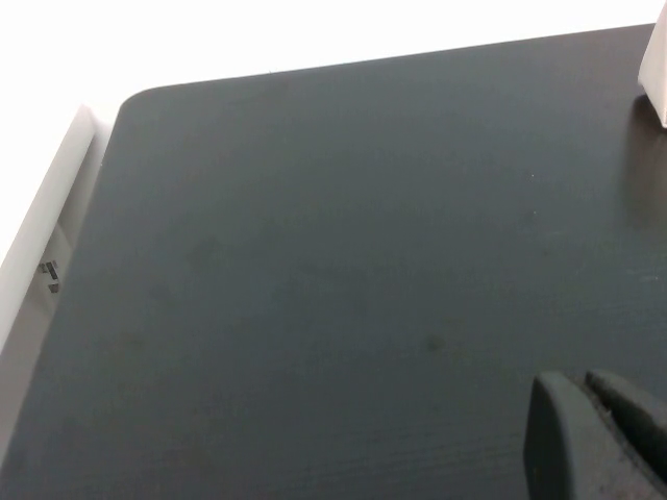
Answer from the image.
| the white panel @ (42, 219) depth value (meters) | 0.51 |
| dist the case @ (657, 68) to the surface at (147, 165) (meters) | 0.37 |
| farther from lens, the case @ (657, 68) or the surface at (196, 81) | surface at (196, 81) |
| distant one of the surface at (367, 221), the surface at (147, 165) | surface at (147, 165) |
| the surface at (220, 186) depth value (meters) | 0.45 |
